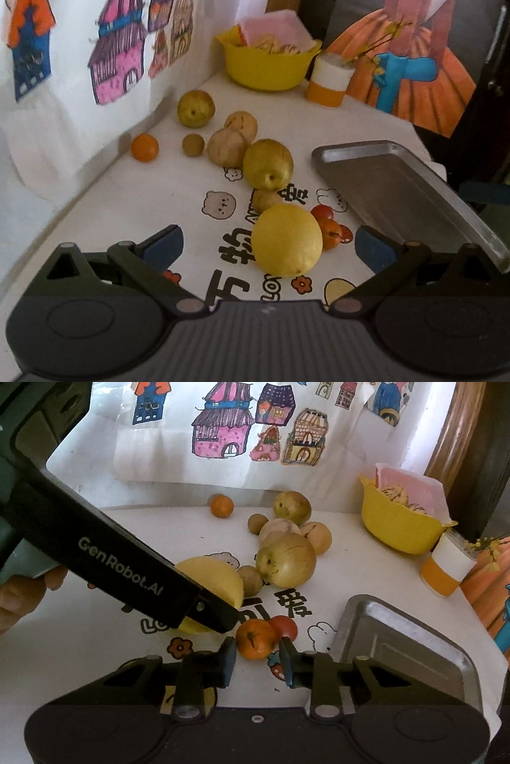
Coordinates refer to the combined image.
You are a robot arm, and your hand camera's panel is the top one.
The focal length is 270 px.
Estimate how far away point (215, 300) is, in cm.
17.8
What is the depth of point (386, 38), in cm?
74.0
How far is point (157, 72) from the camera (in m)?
0.286
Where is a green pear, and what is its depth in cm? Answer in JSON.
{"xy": [195, 108], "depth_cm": 33.4}
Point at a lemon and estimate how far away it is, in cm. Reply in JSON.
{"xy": [287, 244], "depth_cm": 18.6}
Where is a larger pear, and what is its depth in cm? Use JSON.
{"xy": [269, 163], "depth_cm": 26.3}
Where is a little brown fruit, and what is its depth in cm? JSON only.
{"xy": [193, 146], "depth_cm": 30.4}
